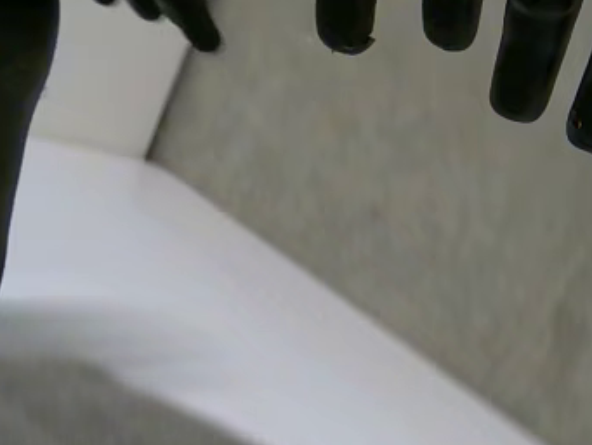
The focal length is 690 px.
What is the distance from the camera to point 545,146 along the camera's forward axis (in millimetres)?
644

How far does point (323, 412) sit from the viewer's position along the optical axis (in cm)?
50.2

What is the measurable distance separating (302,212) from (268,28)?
0.234 meters

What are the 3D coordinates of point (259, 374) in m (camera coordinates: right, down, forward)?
(-0.028, 0.116, 0.515)

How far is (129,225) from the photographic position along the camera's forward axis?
0.683 meters

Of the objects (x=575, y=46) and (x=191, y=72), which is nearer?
(x=575, y=46)

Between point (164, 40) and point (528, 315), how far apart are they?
56.3 centimetres

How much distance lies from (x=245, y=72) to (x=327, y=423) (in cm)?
51.8

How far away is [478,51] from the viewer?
0.693 metres

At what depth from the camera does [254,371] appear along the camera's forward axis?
516 mm

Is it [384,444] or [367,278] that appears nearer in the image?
[384,444]

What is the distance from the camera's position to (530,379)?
63.1 cm

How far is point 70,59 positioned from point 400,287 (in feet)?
1.518

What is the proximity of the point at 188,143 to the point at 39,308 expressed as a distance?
497 millimetres

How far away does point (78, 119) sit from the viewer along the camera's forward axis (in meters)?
0.860

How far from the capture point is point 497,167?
67.1cm

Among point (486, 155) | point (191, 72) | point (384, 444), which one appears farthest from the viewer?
point (191, 72)

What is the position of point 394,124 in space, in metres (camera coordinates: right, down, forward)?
(0.106, -0.104, 0.744)

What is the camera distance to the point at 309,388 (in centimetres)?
52.8

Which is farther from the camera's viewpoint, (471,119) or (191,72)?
(191,72)

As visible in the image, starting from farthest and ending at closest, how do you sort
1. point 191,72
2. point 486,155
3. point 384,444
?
point 191,72
point 486,155
point 384,444

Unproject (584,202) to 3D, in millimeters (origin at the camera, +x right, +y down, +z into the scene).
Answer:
(263, -18, 619)

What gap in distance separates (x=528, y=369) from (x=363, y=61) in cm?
37.5
